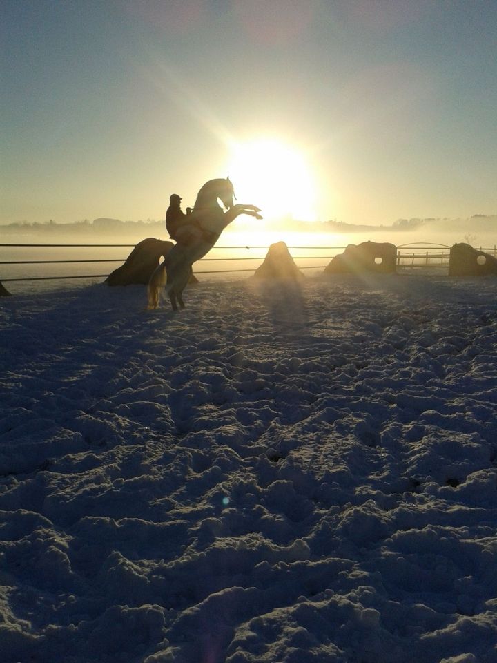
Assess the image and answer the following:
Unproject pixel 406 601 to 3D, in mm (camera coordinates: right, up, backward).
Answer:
(685, -1166, -1955)

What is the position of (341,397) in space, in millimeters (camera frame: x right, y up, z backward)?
(854, -606, -4156)

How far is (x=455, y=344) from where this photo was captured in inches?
227

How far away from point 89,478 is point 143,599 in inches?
41.7

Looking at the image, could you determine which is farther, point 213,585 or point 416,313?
point 416,313

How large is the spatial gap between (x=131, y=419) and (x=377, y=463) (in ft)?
6.46

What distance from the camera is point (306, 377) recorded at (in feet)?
15.0

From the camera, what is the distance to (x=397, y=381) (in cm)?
451

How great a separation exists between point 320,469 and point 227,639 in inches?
54.8

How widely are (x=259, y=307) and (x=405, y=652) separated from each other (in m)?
6.90

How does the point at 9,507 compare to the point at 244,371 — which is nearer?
the point at 9,507

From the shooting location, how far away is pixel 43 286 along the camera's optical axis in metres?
12.9

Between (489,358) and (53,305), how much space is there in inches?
288

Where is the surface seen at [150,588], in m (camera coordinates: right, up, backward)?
(-0.44, -1.16, -2.04)

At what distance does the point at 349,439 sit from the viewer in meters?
3.41

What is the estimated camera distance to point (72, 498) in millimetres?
2656

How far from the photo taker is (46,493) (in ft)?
8.95

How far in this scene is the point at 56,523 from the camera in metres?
2.48

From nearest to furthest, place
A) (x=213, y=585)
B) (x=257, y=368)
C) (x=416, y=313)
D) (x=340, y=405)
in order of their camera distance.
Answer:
(x=213, y=585), (x=340, y=405), (x=257, y=368), (x=416, y=313)

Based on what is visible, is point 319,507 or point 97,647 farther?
point 319,507

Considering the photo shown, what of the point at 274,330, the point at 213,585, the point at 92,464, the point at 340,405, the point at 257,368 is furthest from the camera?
the point at 274,330

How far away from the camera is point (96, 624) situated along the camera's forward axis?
184 centimetres

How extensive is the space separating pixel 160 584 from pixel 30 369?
130 inches
